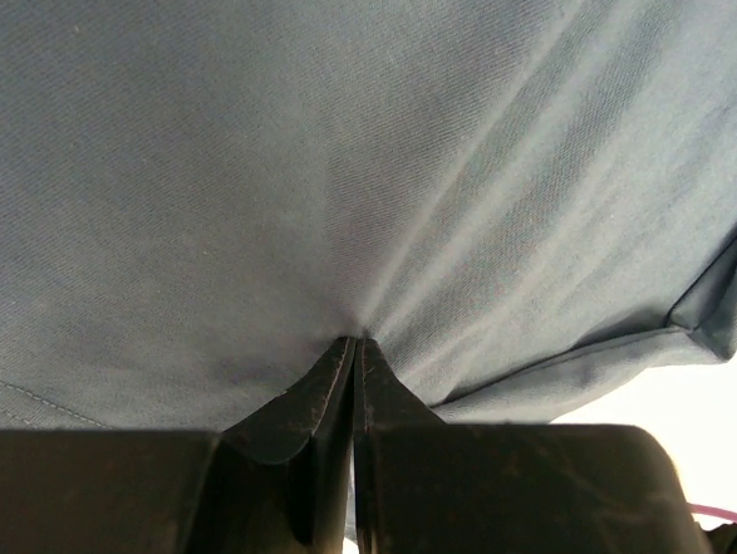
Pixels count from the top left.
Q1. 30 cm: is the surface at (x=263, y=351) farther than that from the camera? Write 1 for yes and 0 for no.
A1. 0

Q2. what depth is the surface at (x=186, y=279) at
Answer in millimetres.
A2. 113 mm

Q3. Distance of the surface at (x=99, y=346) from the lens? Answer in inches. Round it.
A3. 5 in

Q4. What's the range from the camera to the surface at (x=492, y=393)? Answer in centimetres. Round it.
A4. 20 cm

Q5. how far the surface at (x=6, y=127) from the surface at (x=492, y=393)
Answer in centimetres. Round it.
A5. 18 cm

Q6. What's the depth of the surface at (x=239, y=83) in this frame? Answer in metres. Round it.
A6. 0.09 m

